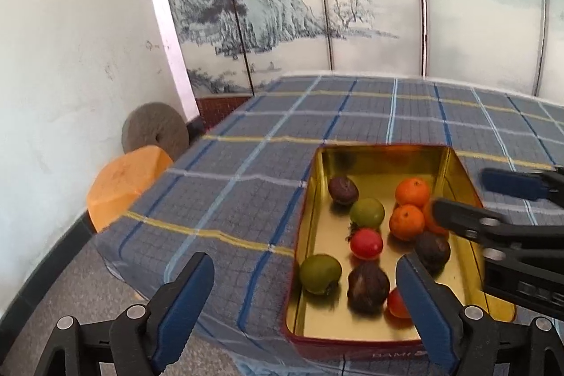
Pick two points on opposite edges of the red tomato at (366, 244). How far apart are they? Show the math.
True size ≈ 3.2 cm
Edges: (349, 244), (383, 244)
Apparent size = 383 − 349 = 34 px
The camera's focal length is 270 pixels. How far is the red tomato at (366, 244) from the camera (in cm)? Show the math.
Distance = focal length × true size / apparent size = 270 × 3.2 / 34 = 25.4 cm
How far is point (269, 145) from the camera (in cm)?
45.3
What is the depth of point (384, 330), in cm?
19.7
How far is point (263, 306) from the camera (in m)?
0.228
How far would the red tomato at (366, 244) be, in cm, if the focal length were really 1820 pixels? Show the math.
Distance = focal length × true size / apparent size = 1820 × 3.2 / 34 = 171.3 cm
